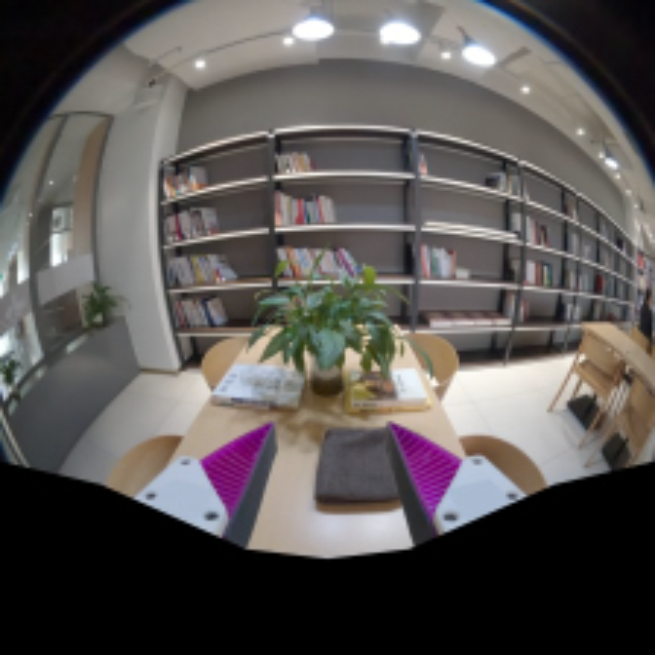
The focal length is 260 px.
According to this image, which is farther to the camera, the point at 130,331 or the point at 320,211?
the point at 130,331

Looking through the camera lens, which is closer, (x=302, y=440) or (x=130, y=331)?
(x=302, y=440)

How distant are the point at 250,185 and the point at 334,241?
2.808 feet

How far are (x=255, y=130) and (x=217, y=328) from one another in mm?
1829

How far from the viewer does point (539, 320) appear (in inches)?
82.63

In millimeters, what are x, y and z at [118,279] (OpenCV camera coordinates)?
(-2071, -468, 1840)

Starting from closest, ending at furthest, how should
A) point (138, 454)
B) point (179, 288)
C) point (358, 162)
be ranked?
point (138, 454)
point (358, 162)
point (179, 288)

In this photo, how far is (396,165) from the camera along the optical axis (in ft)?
5.790

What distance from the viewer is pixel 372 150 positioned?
68.03 inches

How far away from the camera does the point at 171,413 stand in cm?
167.0

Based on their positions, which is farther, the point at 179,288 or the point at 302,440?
the point at 179,288

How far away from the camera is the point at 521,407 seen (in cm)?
150.1

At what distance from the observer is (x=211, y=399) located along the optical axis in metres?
0.671

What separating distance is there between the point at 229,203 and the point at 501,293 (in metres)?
2.748

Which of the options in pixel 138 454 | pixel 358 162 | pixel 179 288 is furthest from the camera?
pixel 179 288

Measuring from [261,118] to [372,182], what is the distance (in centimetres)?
116.7

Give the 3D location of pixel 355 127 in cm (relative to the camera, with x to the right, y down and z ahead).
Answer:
(19.9, -146.1, 143.8)

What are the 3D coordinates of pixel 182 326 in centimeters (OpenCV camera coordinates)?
(-143.3, -0.7, 223.8)

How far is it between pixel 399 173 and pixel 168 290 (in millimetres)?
2136

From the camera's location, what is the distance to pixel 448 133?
158.5cm

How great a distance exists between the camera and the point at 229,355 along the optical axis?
1127mm

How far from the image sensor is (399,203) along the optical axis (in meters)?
1.895

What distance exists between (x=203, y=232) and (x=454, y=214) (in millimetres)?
2163
